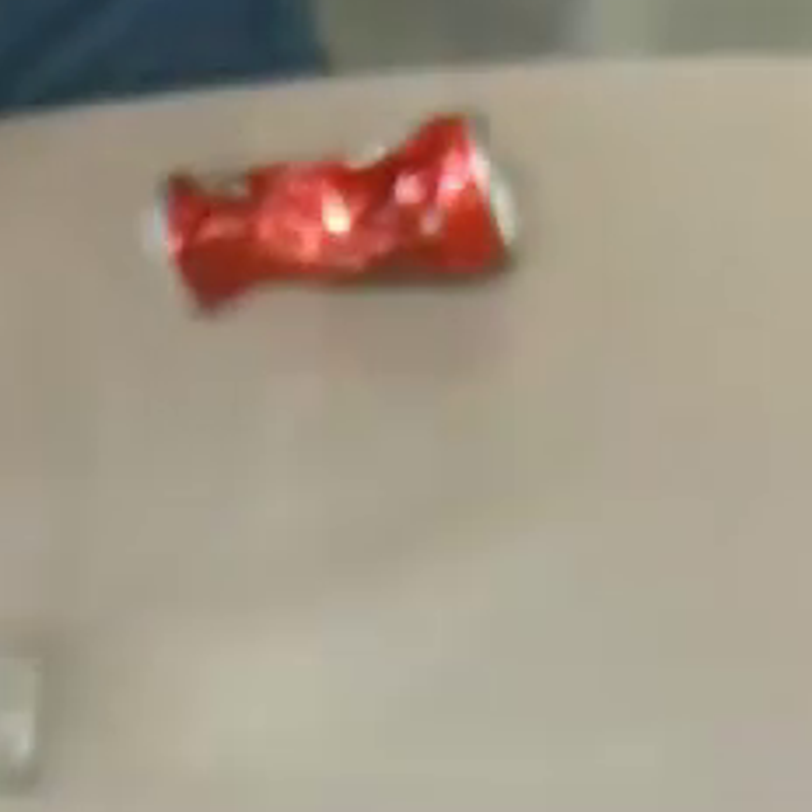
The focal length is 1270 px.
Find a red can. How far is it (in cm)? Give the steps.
Location: (418, 211)
Edges: (170, 259), (502, 188)
Size in pixels = √((502 - 170)² + (259 - 188)²) = 340 px
Real size ≈ 11.9 cm
Depth = focal length × real size / size in pixels = 1270 × 11.9 / 340 = 44.5 cm
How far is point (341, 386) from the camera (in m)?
0.448
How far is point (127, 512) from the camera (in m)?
0.458
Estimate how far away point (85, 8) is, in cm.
57.5
